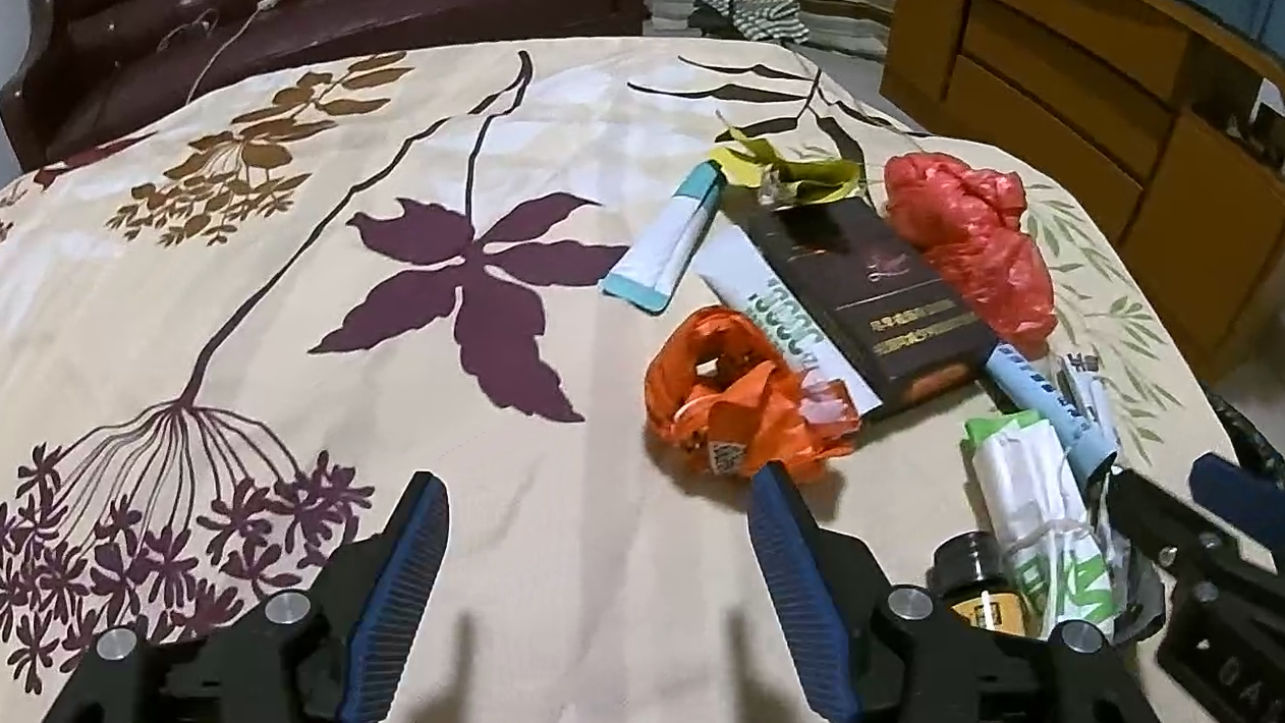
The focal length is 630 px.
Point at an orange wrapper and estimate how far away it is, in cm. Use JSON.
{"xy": [737, 418], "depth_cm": 15.1}
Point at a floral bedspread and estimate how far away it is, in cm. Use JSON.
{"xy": [182, 367], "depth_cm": 19.8}
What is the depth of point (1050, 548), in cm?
12.2
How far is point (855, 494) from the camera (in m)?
0.165
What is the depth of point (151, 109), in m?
1.177
